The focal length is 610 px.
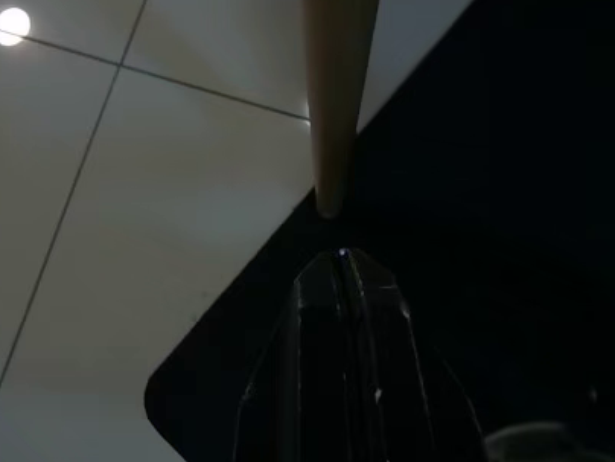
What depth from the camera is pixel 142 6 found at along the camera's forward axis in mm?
779

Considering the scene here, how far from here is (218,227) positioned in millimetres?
713

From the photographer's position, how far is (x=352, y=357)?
78 millimetres

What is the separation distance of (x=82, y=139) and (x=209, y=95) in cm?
17.8

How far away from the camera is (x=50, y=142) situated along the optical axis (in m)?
0.78

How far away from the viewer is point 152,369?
0.70 metres

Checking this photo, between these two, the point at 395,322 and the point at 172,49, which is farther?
the point at 172,49

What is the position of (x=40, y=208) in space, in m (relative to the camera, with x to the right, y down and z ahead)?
(-0.345, -0.029, 0.768)

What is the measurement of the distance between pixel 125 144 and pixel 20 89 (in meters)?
0.18

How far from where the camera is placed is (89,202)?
2.477ft

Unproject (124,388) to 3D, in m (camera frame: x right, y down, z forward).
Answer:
(-0.215, 0.184, 0.708)

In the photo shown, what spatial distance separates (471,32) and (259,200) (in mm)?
307

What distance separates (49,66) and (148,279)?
329 mm

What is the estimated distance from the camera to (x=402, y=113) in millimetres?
680

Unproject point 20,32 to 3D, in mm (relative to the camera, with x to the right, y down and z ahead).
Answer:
(-397, -274, 810)

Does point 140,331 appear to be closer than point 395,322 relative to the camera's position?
No

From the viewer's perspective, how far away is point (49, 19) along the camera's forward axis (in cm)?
80.2

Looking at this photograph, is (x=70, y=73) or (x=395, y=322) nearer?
(x=395, y=322)

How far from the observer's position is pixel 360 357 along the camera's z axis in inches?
3.06

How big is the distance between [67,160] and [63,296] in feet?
0.57

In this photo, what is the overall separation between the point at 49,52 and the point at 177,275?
0.36 metres
